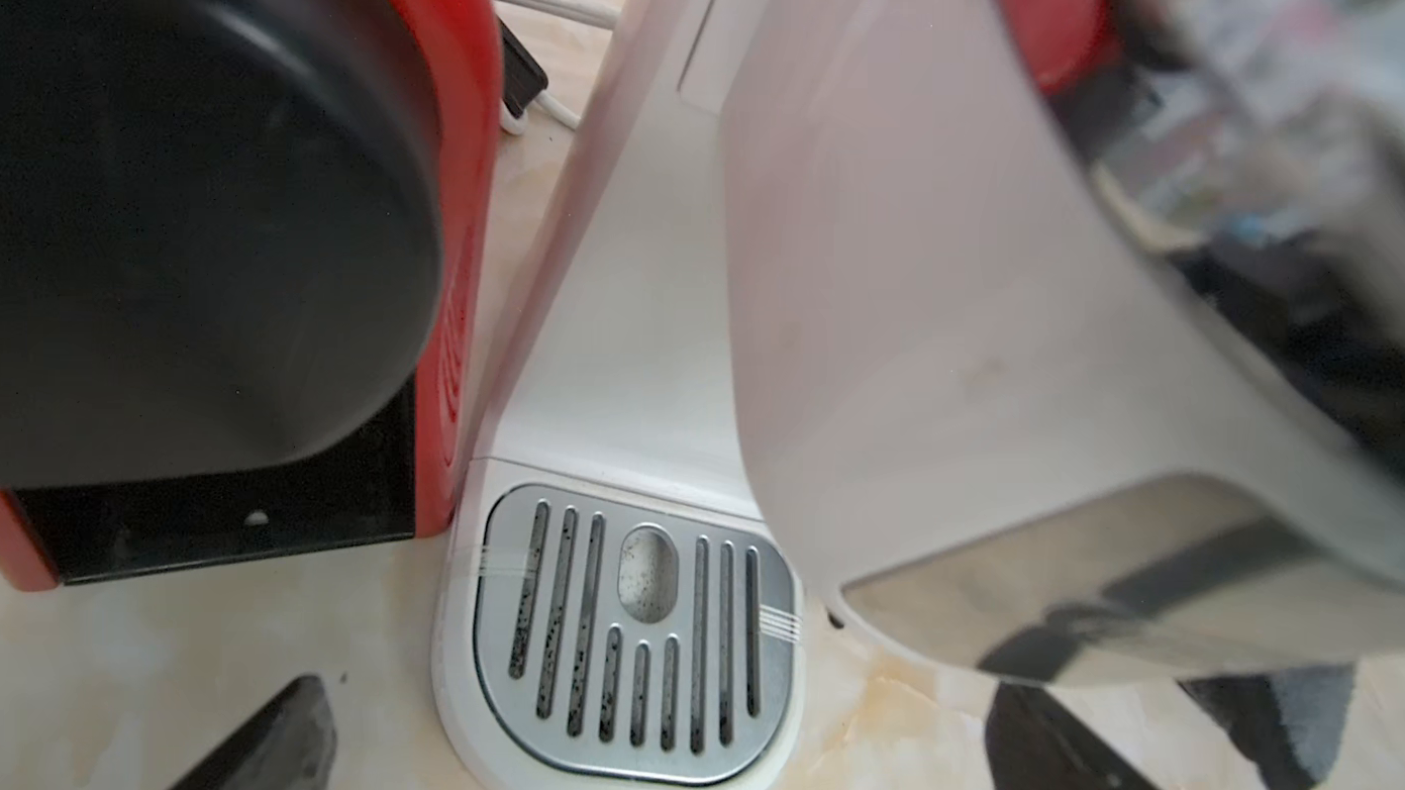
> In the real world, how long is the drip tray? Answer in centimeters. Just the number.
9.9
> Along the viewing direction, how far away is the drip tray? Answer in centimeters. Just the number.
20.1
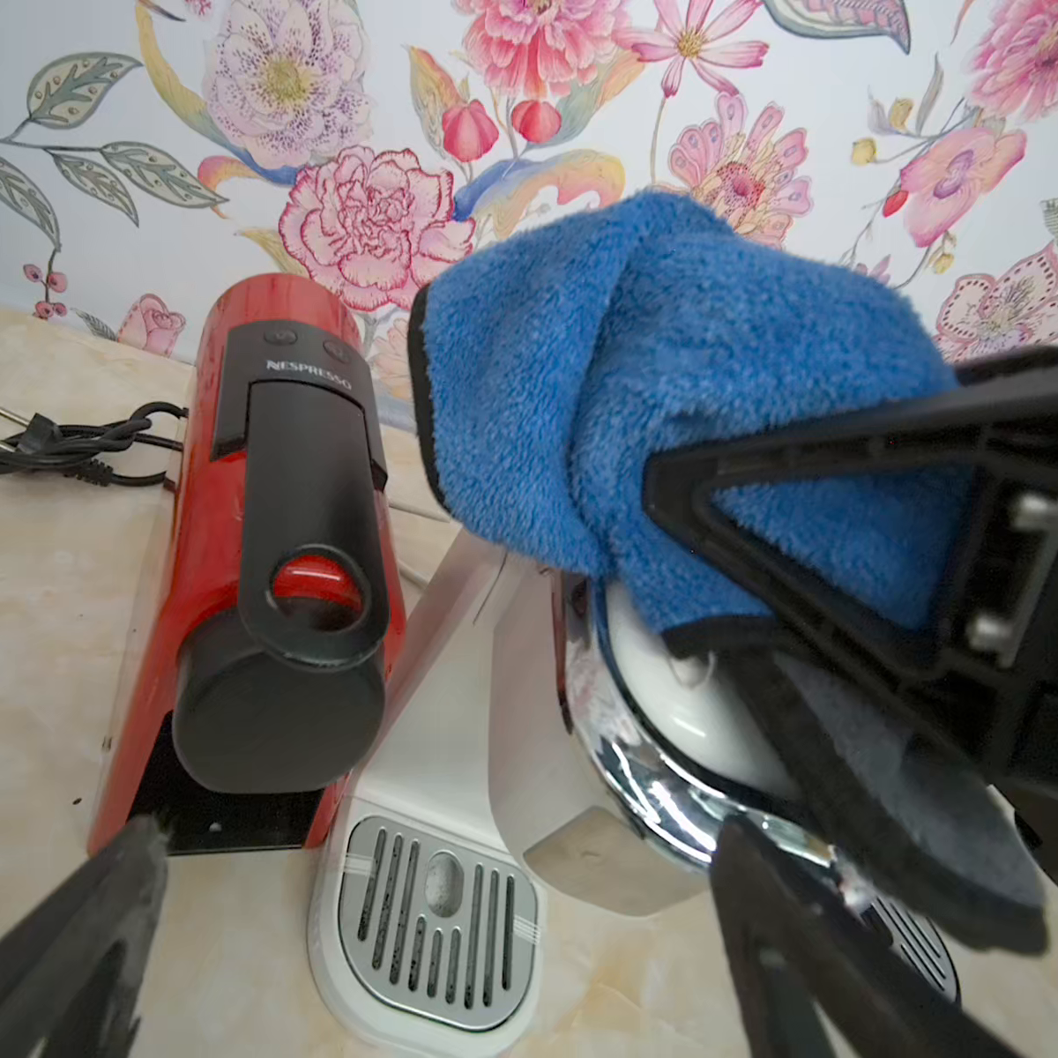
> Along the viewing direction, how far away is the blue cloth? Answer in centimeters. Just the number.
12.8
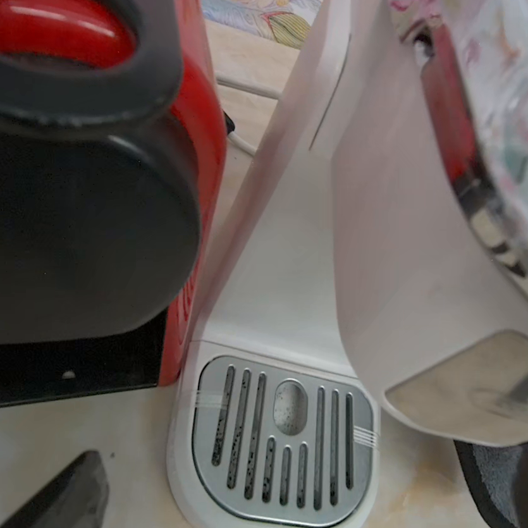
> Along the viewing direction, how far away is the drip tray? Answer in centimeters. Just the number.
22.5
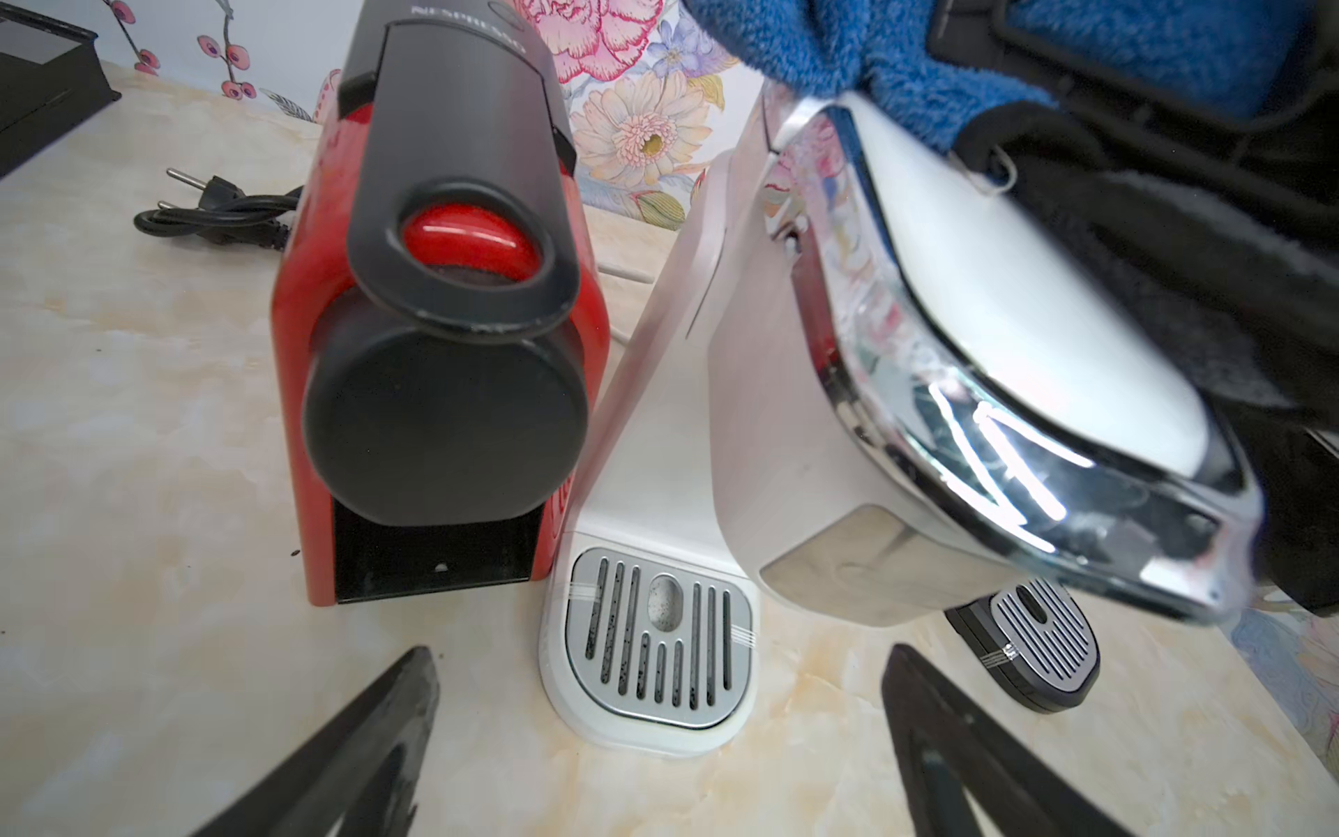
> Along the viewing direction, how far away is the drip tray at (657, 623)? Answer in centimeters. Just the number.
24.6
